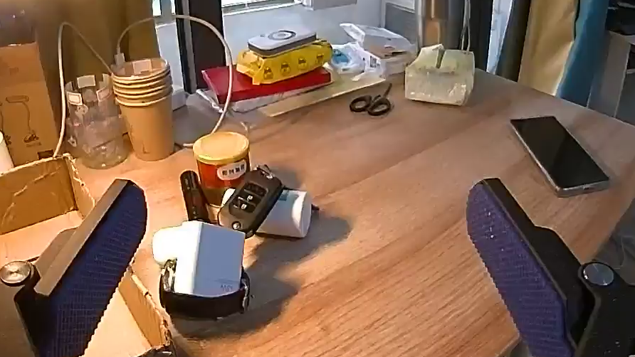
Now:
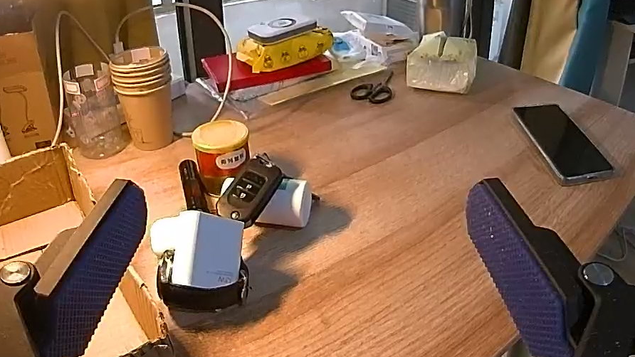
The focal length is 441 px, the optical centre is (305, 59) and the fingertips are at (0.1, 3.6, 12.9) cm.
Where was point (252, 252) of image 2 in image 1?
[253, 261]
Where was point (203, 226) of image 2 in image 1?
[205, 236]
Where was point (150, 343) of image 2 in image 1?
[154, 349]
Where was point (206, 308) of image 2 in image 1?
[208, 316]
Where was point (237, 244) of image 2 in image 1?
[238, 254]
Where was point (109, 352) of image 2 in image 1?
out of view
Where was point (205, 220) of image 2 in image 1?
[206, 229]
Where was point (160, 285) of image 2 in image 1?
[163, 294]
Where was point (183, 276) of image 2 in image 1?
[185, 285]
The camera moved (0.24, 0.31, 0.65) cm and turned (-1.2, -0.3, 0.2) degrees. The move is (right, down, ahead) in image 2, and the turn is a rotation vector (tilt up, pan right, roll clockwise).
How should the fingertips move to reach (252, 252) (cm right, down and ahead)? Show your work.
Same point in image 1: (253, 261)
Lens distortion: too large to triangulate
Depth by eye ≈ 34.6 cm
Right of the camera ≈ -4.5 cm
Down from the camera ≈ 16.4 cm
From the fingertips = (right, down, depth) − fingertips = (-4.5, 16.4, 34.6) − (0.1, 3.6, 12.9) = (-4.6, 12.8, 21.7) cm
Would the fingertips close on that exact spot? no
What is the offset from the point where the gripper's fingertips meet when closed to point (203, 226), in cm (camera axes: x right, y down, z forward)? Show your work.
Same point in image 1: (205, 236)
Lens distortion: too large to triangulate
Depth by eye ≈ 28.8 cm
Right of the camera ≈ -7.2 cm
Down from the camera ≈ 11.8 cm
From the fingertips = (right, down, depth) − fingertips = (-7.2, 11.8, 28.8) − (0.1, 3.6, 12.9) = (-7.3, 8.2, 15.9) cm
Would the fingertips close on that exact spot? no
